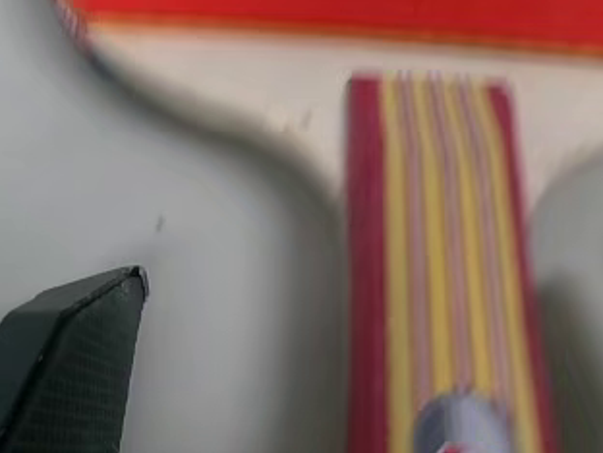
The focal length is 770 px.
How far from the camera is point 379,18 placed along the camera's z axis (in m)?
0.121

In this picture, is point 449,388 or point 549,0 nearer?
point 449,388

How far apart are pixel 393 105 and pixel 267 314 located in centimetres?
4.0

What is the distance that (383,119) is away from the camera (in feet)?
0.338

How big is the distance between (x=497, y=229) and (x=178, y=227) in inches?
2.25

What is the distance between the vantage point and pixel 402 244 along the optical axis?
0.302ft

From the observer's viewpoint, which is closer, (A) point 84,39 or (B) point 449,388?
(B) point 449,388

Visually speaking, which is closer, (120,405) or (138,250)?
(120,405)

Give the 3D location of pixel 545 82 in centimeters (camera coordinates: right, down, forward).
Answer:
(3.8, -2.2, 11.8)

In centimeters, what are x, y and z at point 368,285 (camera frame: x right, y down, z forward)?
(0.8, 0.7, 9.1)

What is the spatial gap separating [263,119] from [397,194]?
2.7 centimetres

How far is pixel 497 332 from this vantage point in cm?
8.6

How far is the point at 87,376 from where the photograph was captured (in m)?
0.081

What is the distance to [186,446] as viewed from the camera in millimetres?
110

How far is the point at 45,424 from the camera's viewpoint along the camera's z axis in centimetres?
7.0

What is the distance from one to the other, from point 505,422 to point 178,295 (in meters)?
0.061

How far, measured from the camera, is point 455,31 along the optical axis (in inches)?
4.77

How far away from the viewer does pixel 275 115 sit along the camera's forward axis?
0.113m

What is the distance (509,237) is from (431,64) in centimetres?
3.6

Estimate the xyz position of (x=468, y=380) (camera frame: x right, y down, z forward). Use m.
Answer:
(0.018, 0.017, 0.082)
